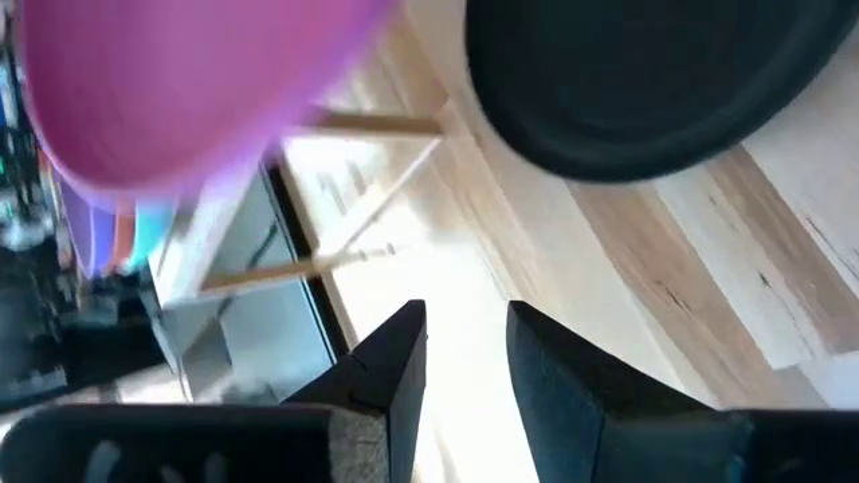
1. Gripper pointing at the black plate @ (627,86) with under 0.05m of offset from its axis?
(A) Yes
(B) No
(B)
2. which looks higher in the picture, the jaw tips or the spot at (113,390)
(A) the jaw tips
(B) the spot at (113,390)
(A)
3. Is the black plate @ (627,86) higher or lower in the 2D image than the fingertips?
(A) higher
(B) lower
(A)
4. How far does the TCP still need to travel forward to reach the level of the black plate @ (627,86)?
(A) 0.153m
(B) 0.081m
(A)
